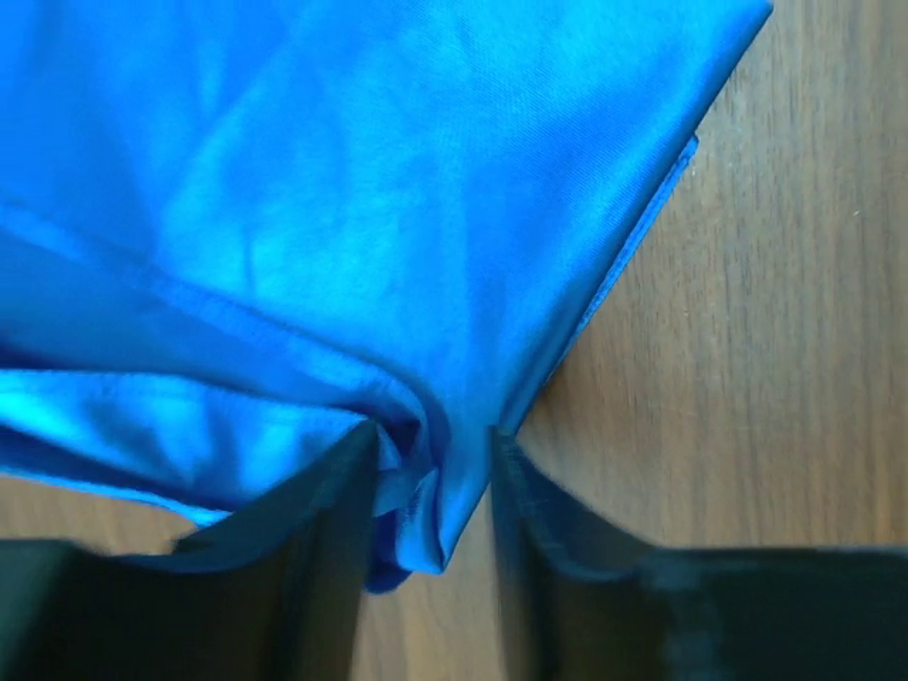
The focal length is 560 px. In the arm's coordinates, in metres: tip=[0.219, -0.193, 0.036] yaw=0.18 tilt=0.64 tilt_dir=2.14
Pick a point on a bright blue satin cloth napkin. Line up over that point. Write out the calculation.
Bright blue satin cloth napkin: at (294, 220)
Where the gripper would land: (445, 419)
Gap right in the picture ~ -0.045 m
Gap up in the picture ~ 0.056 m
Picture right, in the arm's axes = (cos(yaw), sin(yaw)) = (cos(0.18), sin(0.18)) = (0.984, 0.179)
Picture up, in the arm's axes = (-sin(yaw), cos(yaw)) = (-0.179, 0.984)
Move = gap right * picture right + gap up * picture up = -0.045 * (0.984, 0.179) + 0.056 * (-0.179, 0.984) = (-0.054, 0.047) m
New position = tip + move = (0.219, -0.193) + (-0.054, 0.047) = (0.165, -0.146) m
Distance to move = sqrt((-0.054)**2 + 0.047**2) = 0.072 m
Lined up before the move (within 0.02 m)? 0.072 >= 0.02, so no
